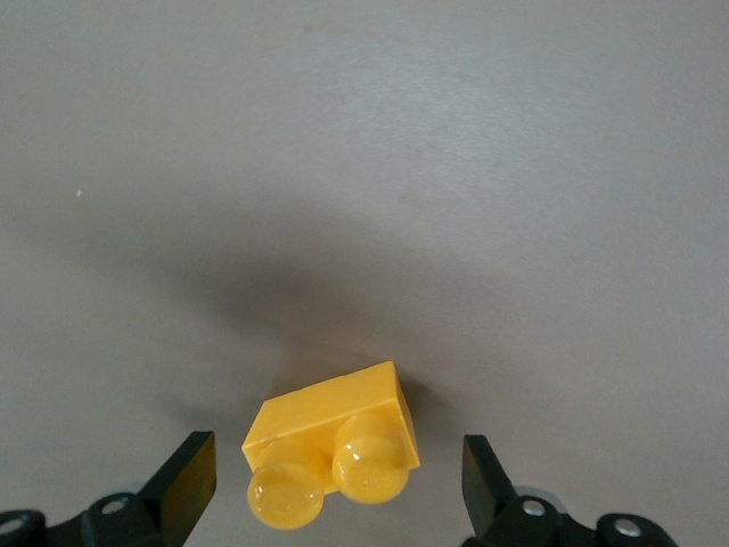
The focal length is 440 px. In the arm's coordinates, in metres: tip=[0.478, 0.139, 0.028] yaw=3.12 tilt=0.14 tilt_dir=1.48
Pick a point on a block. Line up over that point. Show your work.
Block: at (340, 433)
Where the gripper would land: (340, 445)
Gap right in the picture: about 0.002 m
Gap up in the picture: about 0.014 m
Picture right, in the arm's axes = (cos(yaw), sin(yaw)) = (cos(3.12), sin(3.12)) = (-1.000, 0.022)
Picture up, in the arm's axes = (-sin(yaw), cos(yaw)) = (-0.022, -1.000)
Move = gap right * picture right + gap up * picture up = 0.002 * (-1.000, 0.022) + 0.014 * (-0.022, -1.000) = (-0.002, -0.014) m
Target = tip + move = (0.478, 0.139) + (-0.002, -0.014) = (0.476, 0.125) m
Distance to move = sqrt((-0.002)^2 + (-0.014)^2) = 0.014 m
Already lined up (within 0.02 m)? 0.014 < 0.02, so yes
